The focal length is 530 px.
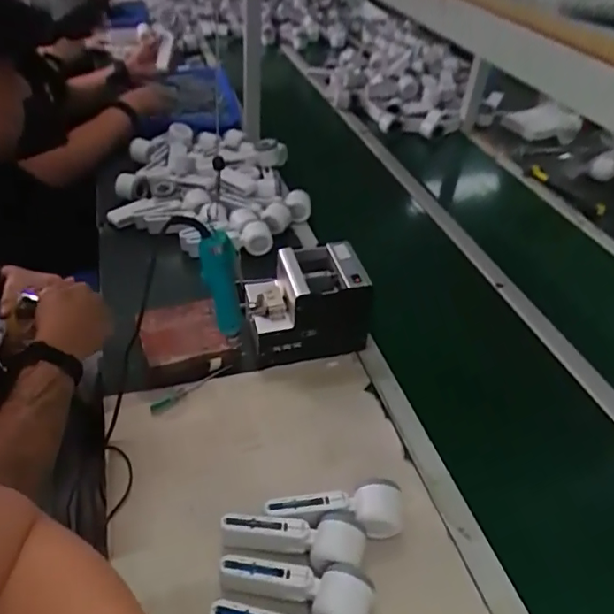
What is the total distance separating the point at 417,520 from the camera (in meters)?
0.643

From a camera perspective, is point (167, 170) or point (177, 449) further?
point (167, 170)

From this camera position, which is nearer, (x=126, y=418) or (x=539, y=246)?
(x=126, y=418)

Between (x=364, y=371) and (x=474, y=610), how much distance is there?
0.356m

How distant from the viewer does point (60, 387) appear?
0.562 m

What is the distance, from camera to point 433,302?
1118mm

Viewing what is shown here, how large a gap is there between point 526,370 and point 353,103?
816mm

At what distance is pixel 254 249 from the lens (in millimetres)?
1016

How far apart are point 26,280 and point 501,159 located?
111.3cm

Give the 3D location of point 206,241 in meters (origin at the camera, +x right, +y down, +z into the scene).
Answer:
(-0.117, -0.077, 0.623)

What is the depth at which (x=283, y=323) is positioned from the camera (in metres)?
0.797

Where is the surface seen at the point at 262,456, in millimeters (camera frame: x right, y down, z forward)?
(-61, 205, 732)

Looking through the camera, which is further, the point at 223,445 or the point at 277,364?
the point at 277,364

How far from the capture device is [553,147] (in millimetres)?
1420

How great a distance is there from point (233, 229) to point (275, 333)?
312 millimetres

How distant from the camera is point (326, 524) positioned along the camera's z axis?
24.21 inches

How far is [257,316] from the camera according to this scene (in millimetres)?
806

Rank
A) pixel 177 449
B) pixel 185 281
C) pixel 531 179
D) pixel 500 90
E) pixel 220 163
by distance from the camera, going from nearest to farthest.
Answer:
1. pixel 220 163
2. pixel 177 449
3. pixel 185 281
4. pixel 531 179
5. pixel 500 90

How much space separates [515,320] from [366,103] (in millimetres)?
701

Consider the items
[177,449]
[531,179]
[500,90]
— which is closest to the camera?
[177,449]

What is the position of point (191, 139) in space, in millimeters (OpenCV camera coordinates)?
(-252, -366, 1164)

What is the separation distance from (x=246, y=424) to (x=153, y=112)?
2.671ft

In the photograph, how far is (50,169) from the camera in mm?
1042
